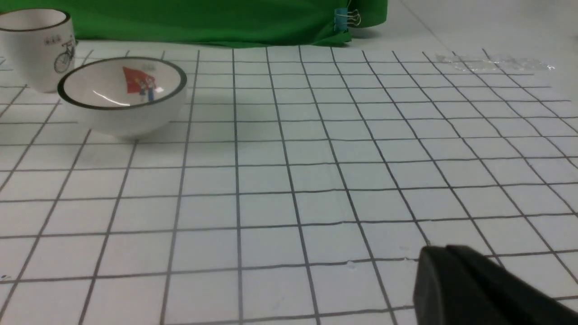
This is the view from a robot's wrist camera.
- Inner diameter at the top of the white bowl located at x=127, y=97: 10.8 cm
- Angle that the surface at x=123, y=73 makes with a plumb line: 26 degrees
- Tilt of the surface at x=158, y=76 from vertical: 28 degrees
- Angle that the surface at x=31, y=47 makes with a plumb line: 5 degrees
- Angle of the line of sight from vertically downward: 54 degrees
